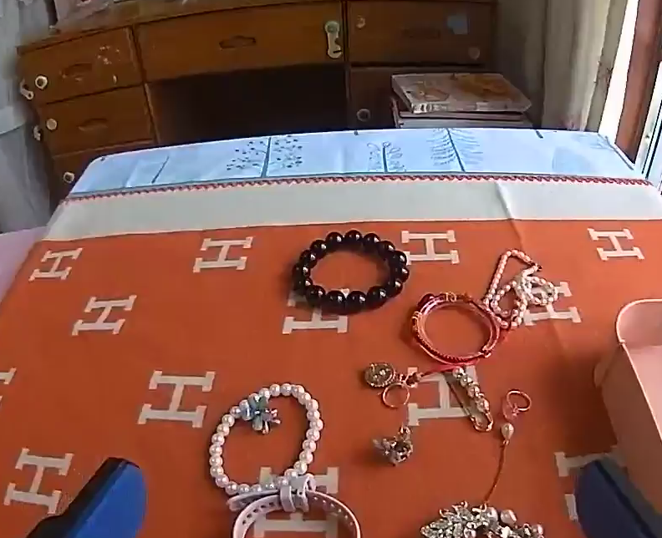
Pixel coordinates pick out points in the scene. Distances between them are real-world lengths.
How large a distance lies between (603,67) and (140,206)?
67.9 centimetres

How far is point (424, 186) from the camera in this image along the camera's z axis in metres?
0.501

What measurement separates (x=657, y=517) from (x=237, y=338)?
317 mm

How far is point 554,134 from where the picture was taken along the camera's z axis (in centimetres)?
59.1

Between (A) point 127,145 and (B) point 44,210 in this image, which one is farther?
(B) point 44,210

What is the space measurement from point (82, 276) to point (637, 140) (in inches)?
40.52

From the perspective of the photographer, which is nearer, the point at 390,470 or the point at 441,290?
the point at 390,470

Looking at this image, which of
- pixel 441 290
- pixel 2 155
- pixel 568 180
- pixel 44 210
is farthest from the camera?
pixel 44 210

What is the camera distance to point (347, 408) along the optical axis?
309 millimetres

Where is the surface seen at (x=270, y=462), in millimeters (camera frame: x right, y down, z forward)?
(-37, 112, 284)

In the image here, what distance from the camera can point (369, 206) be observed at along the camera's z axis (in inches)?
18.81

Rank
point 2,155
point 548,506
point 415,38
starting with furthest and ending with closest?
point 2,155 → point 415,38 → point 548,506

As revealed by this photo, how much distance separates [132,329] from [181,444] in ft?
0.385

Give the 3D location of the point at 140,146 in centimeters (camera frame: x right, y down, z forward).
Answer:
(-50.5, -32.8, 127.2)

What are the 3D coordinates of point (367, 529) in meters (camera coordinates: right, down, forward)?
(0.018, 0.138, 0.247)

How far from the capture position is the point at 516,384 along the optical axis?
31.1 cm

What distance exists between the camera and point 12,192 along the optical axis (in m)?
1.250

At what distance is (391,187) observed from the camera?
0.502 meters

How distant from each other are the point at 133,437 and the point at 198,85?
1133mm

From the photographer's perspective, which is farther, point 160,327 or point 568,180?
point 568,180

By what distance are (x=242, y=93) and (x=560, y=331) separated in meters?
1.129

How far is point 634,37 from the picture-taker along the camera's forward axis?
0.782m

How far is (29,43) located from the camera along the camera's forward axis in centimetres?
107.7
